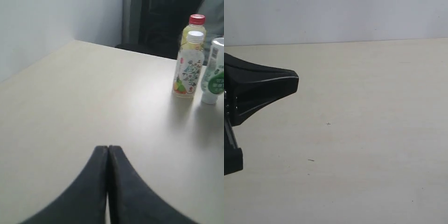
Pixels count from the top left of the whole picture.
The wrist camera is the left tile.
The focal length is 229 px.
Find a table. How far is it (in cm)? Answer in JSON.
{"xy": [76, 117], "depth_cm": 60.7}
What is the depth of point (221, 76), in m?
0.571
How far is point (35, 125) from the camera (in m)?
0.583
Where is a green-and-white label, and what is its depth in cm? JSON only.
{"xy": [217, 71], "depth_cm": 56.6}
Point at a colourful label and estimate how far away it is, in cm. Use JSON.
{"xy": [187, 65], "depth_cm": 59.8}
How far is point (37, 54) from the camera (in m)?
0.824
